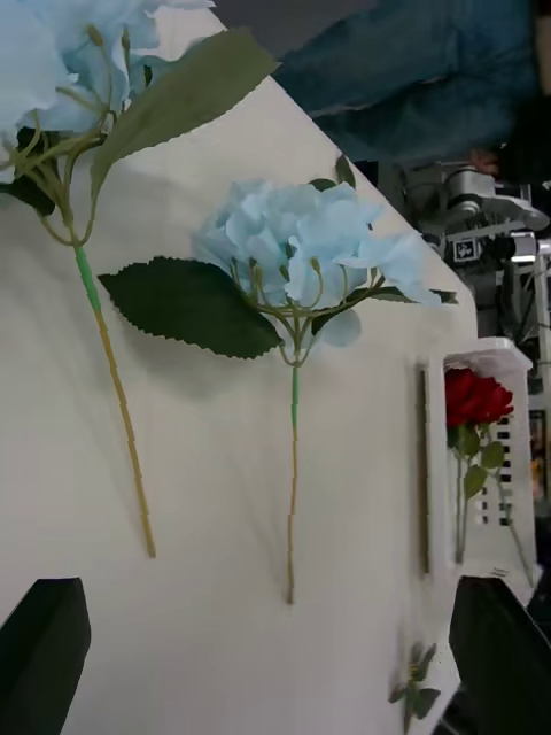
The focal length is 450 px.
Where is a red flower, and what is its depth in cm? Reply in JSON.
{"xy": [465, 396], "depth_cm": 63.9}
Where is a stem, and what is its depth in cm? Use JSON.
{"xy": [80, 258], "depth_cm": 20.9}
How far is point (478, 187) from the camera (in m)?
1.83
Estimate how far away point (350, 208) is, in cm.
24.4
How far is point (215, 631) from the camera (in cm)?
29.7
